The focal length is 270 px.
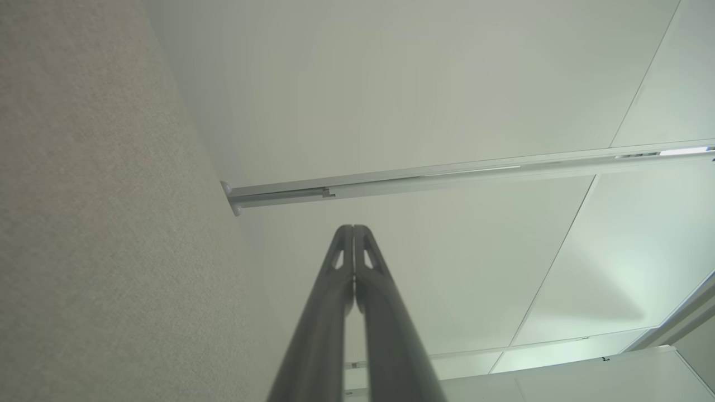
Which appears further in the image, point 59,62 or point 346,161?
point 346,161

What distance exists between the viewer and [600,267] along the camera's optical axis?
3.053 feet

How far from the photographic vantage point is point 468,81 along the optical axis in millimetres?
550

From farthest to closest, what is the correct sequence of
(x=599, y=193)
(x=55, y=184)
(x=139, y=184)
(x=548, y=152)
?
(x=599, y=193) > (x=548, y=152) > (x=139, y=184) > (x=55, y=184)

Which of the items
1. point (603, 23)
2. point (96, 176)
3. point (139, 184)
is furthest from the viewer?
point (603, 23)

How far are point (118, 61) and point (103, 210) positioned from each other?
0.364 ft

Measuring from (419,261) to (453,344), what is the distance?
57.2 cm

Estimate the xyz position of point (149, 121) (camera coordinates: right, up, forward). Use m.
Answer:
(-0.168, 0.061, 0.221)

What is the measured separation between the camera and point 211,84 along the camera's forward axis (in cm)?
52.9

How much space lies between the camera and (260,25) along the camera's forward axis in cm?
47.1

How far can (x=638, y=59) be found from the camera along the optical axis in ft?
1.74

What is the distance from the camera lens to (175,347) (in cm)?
22.2

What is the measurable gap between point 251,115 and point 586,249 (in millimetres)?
1075

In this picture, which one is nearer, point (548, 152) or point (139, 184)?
point (139, 184)

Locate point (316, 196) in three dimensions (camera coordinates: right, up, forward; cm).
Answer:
(-9.9, -0.3, 70.2)

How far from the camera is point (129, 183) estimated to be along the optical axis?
19.3 cm

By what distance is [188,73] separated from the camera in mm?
515

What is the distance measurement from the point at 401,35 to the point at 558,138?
45.0 cm

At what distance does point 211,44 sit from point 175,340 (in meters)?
0.48

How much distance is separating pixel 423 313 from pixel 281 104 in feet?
2.91

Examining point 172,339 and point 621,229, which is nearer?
point 172,339

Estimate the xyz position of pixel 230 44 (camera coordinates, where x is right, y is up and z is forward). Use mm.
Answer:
(-224, 272, 488)

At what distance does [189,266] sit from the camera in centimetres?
25.3
